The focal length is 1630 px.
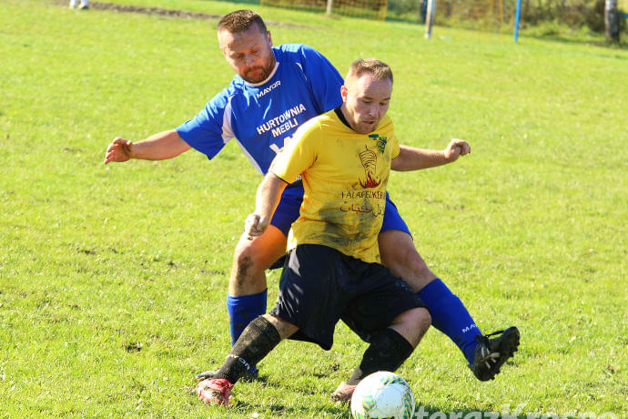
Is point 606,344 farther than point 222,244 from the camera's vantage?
No

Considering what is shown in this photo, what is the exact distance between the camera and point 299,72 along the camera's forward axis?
425 inches

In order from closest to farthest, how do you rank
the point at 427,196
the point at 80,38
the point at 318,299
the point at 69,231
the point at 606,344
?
the point at 318,299 → the point at 606,344 → the point at 69,231 → the point at 427,196 → the point at 80,38

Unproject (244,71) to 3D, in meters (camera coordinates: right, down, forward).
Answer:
(-0.45, -0.89, 10.48)

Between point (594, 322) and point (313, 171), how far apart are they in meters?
4.78

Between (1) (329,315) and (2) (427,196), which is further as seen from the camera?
(2) (427,196)

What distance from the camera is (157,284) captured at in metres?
13.9

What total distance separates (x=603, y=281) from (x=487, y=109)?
55.3 feet

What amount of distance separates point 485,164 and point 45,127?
6732mm

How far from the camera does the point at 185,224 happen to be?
17614 millimetres

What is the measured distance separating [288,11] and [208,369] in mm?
48802

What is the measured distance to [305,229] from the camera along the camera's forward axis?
9.78 m

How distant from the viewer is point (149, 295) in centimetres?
1334

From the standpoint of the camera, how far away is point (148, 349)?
11267mm

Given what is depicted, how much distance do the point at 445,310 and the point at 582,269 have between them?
23.0 ft

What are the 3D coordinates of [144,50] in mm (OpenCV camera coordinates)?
(-3891, -3640, 37396)

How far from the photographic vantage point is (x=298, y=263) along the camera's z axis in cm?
955

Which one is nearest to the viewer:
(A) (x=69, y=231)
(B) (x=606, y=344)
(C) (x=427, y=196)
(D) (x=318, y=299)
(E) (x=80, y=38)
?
(D) (x=318, y=299)

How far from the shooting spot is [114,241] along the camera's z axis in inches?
626

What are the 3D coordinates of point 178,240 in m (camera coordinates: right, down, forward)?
(-1.36, 0.32, 16.46)

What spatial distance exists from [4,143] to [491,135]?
9818 millimetres

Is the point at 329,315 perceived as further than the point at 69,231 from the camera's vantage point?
No

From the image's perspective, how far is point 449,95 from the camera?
3521 centimetres
